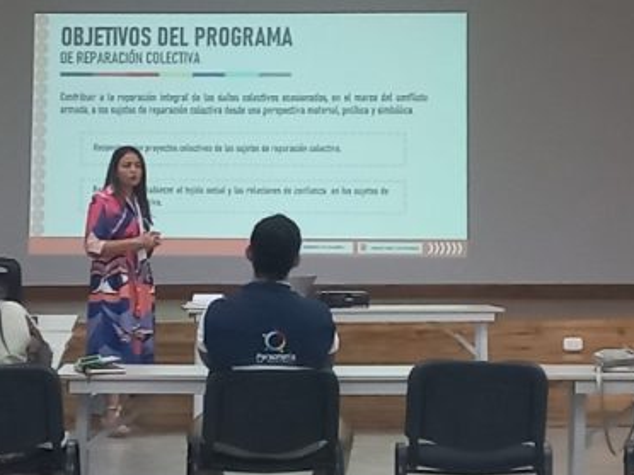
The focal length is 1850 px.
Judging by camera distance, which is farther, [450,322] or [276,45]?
[276,45]

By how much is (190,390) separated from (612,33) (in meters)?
9.34

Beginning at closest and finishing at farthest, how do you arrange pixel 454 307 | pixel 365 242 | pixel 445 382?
pixel 445 382 < pixel 454 307 < pixel 365 242

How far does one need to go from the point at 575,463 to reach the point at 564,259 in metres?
8.65

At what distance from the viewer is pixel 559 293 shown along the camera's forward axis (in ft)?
49.1

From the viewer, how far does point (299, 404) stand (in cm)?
599

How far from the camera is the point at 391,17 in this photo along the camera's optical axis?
43.2ft

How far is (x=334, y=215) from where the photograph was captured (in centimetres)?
1315

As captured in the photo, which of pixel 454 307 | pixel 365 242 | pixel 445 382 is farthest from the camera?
pixel 365 242

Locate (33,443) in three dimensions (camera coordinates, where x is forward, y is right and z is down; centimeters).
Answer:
(597, -92, 67)

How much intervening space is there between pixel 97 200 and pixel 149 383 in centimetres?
337

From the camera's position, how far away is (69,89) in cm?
1304

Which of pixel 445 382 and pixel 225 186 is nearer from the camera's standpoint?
pixel 445 382

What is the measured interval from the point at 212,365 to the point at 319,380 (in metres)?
0.40

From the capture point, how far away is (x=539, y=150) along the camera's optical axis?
14946 mm

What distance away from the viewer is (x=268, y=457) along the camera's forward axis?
6.04 metres

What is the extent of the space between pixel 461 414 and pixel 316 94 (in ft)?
24.0

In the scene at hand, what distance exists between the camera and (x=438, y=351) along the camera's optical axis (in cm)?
1147

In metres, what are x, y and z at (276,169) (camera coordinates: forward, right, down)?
(13.15, -0.28, -0.48)

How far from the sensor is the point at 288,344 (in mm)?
6132

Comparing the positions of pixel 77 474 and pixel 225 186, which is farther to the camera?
pixel 225 186

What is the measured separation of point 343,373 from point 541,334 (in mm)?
5573

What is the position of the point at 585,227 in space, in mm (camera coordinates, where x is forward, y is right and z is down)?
(14964, 2172, -82)
